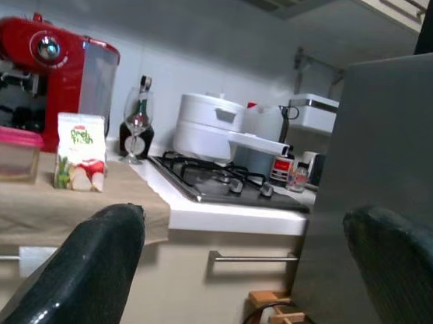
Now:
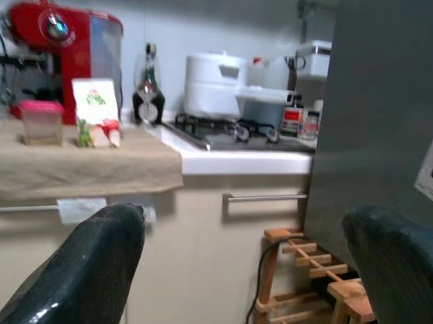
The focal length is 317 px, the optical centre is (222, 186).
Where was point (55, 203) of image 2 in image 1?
[16, 252]
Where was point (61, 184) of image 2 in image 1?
[27, 231]
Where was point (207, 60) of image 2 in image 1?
[204, 103]
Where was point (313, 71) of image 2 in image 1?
[305, 122]
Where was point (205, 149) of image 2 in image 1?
[195, 200]
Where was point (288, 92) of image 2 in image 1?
[284, 145]
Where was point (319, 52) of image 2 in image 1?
[313, 105]
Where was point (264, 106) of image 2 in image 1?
[255, 153]
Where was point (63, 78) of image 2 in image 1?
[47, 101]
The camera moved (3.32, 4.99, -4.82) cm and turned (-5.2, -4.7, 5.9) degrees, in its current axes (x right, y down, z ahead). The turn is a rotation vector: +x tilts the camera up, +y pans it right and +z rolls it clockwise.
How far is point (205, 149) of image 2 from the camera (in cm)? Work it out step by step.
In image 1: (195, 200)
Lens distortion: small
Corrected for the turn = (195, 200) rotated by (5.2, 4.7, -5.9) degrees = (221, 173)
Shift in y = 173 − 149 = 24 px
Pixels from centre = 173 − 186 = -13 px
Depth = (focal length × move down − pixels from centre × move ahead) ÷ shift = (317 × 4.99 − (-13) × (-4.82)) ÷ 24 = (1581.83 − 62.66) ÷ 24 = 1519.17 ÷ 24 = 63.3 cm
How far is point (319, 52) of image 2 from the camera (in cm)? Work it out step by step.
In image 1: (313, 105)
Lens distortion: small
Corrected for the turn = (313, 105) rotated by (5.2, 4.7, -5.9) degrees = (334, 60)
Shift in x = 334 − 319 = 15 px
Pixels from centre = 334 − 222 = 112 px
Depth = (focal length × move right − pixels from centre × move ahead) ÷ shift = (317 × 3.32 − 112 × (-4.82)) ÷ 15 = (1052.44 − (-539.84)) ÷ 15 = 1592.28 ÷ 15 = 106.2 cm
